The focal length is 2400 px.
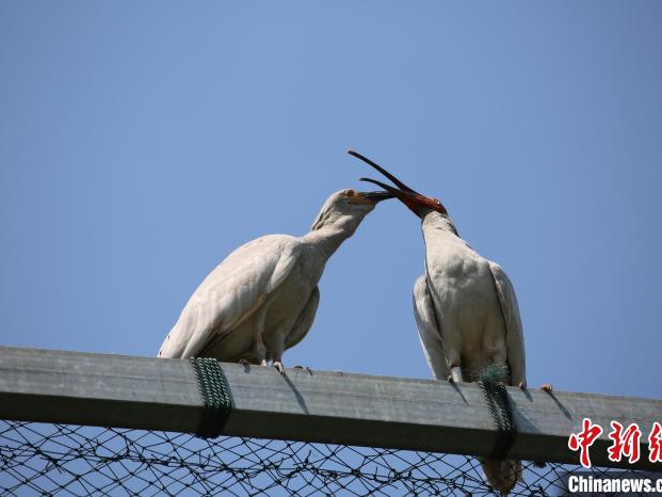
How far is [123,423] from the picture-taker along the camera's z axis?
12.2 m

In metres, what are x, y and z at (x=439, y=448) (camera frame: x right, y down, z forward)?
(0.60, 1.10, 13.16)

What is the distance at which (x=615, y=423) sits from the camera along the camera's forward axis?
539 inches

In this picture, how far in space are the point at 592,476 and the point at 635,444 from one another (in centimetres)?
109

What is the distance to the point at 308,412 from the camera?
12555 mm

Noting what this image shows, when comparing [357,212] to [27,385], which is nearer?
[27,385]

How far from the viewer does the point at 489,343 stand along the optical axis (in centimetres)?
2122

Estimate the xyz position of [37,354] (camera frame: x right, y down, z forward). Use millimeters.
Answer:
(-1479, 535, 12102)

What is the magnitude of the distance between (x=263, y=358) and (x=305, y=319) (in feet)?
5.03

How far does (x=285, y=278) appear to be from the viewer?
20.2m

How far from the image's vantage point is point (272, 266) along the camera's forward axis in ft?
66.5

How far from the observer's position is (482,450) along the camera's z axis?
524 inches

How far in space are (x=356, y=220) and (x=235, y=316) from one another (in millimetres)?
3432

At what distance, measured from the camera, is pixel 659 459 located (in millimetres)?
13586

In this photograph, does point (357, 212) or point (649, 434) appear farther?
point (357, 212)

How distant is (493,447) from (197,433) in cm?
178

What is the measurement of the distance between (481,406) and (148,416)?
7.05 feet

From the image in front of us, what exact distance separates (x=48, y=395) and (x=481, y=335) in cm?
980

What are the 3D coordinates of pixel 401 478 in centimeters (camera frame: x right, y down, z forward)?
(42, 138, 1440)

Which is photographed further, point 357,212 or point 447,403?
point 357,212

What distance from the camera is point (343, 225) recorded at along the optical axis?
73.6 feet
